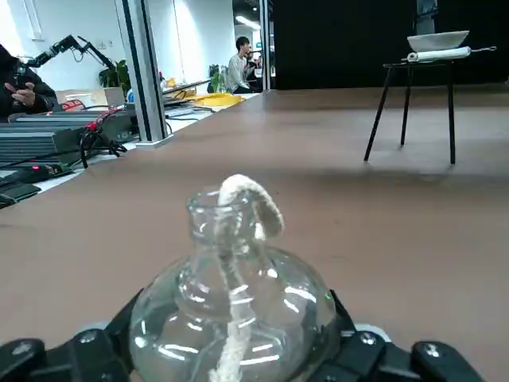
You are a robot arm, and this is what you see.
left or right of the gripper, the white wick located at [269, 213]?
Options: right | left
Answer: right
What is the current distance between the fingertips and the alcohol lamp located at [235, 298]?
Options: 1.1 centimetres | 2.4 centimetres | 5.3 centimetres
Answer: 5.3 centimetres
